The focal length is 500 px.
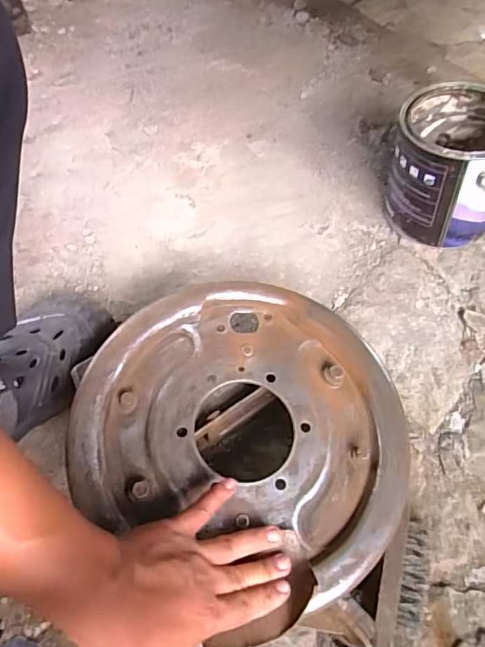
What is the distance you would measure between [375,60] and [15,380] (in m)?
0.772

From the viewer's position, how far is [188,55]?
0.858 meters

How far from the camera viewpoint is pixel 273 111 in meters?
0.781

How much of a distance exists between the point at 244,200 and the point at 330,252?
0.498ft

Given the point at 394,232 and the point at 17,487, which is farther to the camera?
the point at 394,232

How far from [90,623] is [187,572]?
0.232ft

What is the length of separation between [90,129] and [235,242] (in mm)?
306

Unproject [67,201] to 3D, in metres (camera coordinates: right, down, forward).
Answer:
(-0.245, -0.171, 0.709)

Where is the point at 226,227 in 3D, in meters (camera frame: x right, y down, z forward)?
(-0.023, -0.136, 0.709)

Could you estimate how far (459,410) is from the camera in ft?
1.880

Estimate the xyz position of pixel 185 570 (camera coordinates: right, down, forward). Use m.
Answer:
(-0.038, 0.167, 0.346)

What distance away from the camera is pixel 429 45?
86.5cm

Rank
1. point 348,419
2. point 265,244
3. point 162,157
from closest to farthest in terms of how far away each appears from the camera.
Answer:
point 348,419, point 265,244, point 162,157

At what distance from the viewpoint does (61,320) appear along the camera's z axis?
1.814ft

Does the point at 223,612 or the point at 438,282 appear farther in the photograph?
the point at 438,282

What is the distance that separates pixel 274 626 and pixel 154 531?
0.116m

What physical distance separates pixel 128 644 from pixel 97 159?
2.106 feet

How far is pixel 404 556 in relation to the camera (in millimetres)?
476

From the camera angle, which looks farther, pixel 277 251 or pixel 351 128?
pixel 351 128

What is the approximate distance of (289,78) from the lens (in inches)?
32.26

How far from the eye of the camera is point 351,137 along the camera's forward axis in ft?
2.496

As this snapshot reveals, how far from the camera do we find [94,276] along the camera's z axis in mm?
659

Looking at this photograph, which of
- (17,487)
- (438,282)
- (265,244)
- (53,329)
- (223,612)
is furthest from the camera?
(265,244)
